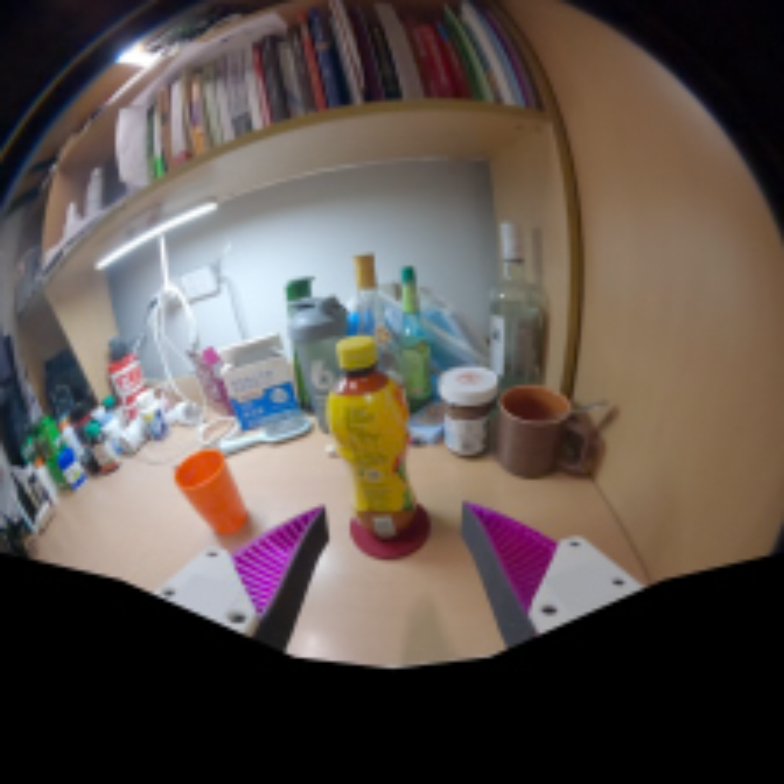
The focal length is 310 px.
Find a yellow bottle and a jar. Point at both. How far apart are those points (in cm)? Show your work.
Yellow bottle: pixel (365, 411), depth ≈ 21.5 cm
Jar: pixel (470, 393), depth ≈ 37.9 cm
Difference in the image plane ≈ 11.7 cm
Depth difference = 37.9 - 21.5 = 16.4 cm
Distance = √(difference in the image plane² + depth difference²) = √(11.7² + 16.4²) = 20.1 cm
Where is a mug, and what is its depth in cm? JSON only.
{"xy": [537, 435], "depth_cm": 33.6}
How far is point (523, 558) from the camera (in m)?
0.089
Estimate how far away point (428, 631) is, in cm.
20.8
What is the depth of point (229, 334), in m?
0.710
